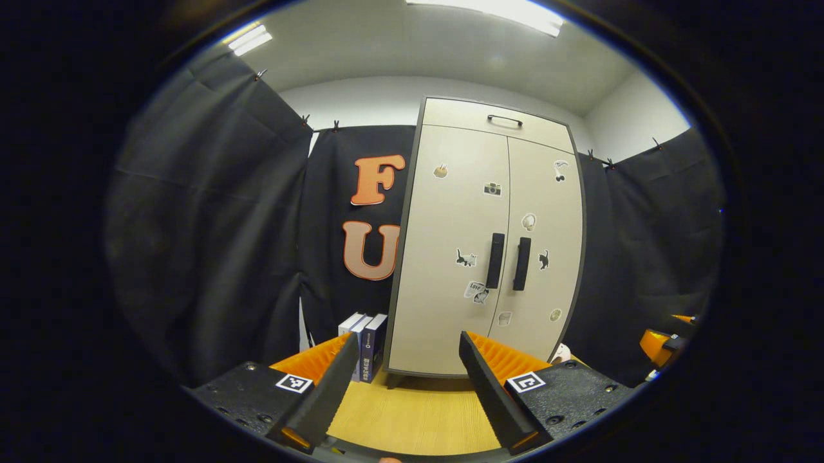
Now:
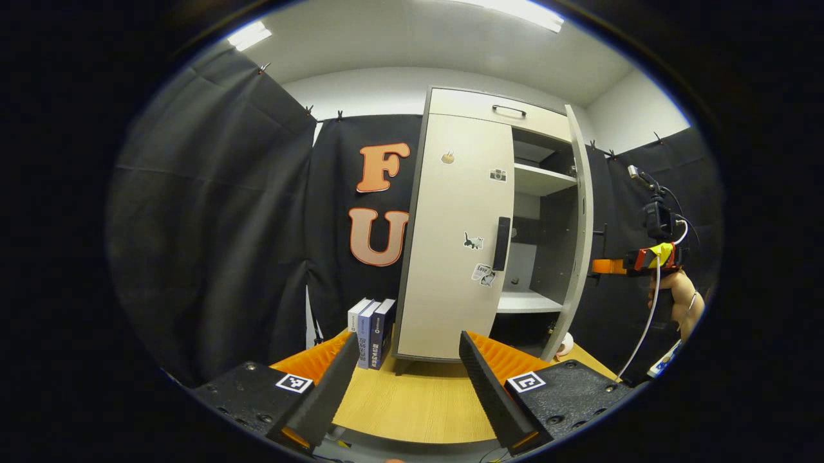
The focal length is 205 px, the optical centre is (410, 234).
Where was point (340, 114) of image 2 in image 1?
[336, 124]
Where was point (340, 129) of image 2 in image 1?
[336, 140]
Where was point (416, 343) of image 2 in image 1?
[408, 355]
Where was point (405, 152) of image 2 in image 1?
[401, 164]
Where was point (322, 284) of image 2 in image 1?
[315, 297]
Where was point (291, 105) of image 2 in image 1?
[287, 113]
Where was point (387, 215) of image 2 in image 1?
[381, 228]
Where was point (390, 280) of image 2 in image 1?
[382, 297]
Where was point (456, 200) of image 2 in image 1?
[449, 215]
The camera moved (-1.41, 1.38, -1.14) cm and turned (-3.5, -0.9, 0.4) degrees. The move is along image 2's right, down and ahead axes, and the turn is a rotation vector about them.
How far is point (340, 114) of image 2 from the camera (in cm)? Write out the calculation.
In image 1: (336, 124)
Lens distortion: too large to triangulate
Estimated depth ≈ 111.6 cm
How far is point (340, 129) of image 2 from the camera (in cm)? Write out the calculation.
In image 1: (336, 140)
Lens distortion: too large to triangulate
Estimated depth ≈ 111.1 cm
